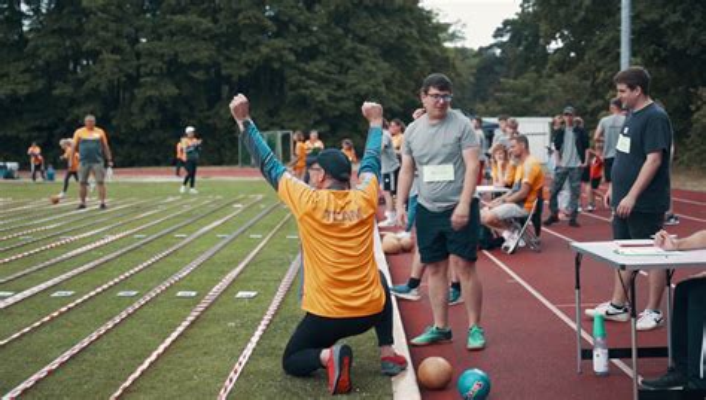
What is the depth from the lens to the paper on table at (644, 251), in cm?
484.6
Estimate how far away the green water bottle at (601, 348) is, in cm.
538.3
